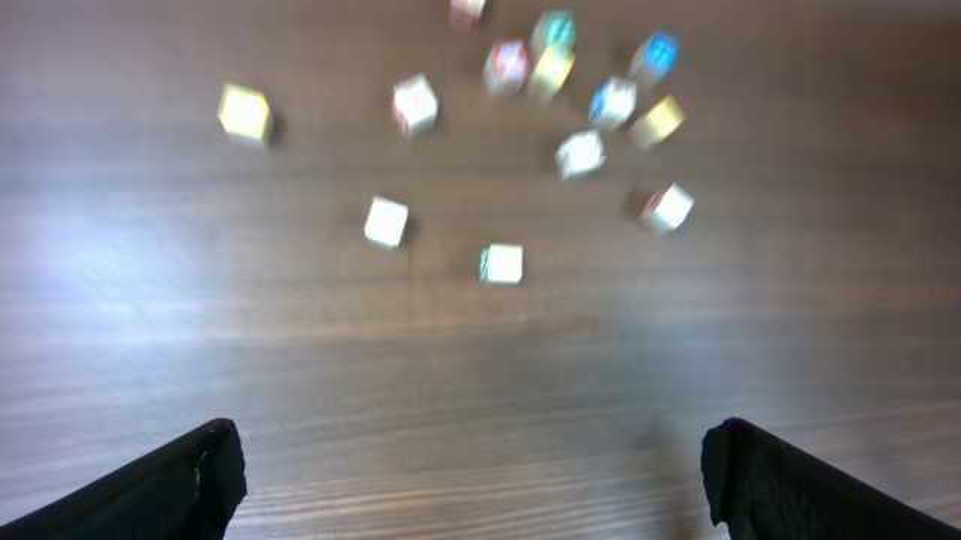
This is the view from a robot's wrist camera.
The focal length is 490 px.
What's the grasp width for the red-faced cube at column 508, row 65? 4.1 centimetres
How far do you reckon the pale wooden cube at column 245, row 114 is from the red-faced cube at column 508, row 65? 23.5 centimetres
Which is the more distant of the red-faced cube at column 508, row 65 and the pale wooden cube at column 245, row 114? The red-faced cube
